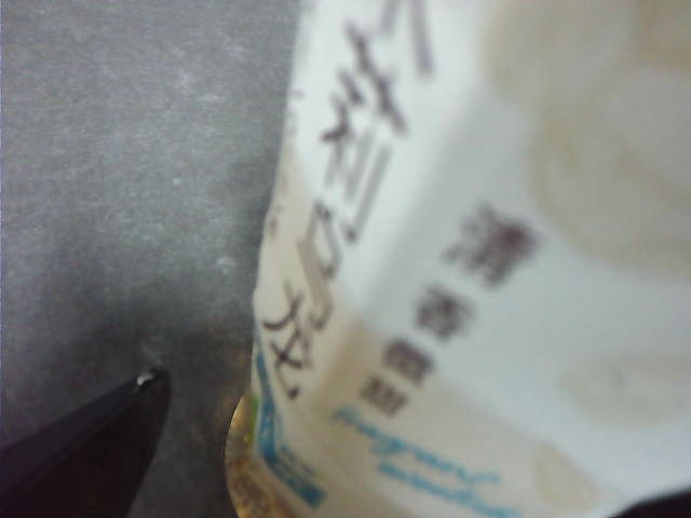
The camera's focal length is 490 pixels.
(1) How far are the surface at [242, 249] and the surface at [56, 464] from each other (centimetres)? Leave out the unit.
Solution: 12.2
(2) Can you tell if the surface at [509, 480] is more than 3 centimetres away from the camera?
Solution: Yes.
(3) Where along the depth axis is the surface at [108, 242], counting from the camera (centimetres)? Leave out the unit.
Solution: 18.8
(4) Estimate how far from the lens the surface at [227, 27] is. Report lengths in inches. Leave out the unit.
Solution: 11.0
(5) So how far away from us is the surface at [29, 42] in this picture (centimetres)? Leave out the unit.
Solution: 23.6
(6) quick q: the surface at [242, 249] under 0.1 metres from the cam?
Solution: No.
